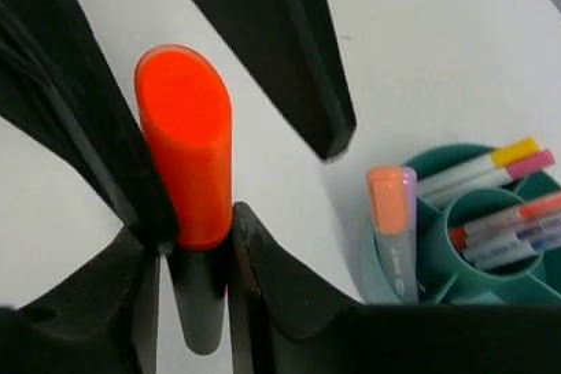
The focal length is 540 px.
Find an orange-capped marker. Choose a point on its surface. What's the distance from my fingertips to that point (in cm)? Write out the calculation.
Where the fingertips would meet: pixel (194, 215), depth ≈ 14.9 cm
Orange-capped marker: pixel (184, 102), depth ≈ 8.8 cm
Forward = object depth - fingertip depth = 8.8 - 14.9 = -6.1 cm
Right of the fingertips ≈ -0.1 cm
Down from the fingertips ≈ -2.7 cm
Distance = sqrt(forward^2 + right^2 + down^2) = sqrt((-6.1)^2 + (-0.1)^2 + (-2.7)^2) = 6.7 cm
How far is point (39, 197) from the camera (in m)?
0.515
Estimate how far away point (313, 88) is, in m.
0.104
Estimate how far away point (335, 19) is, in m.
0.570
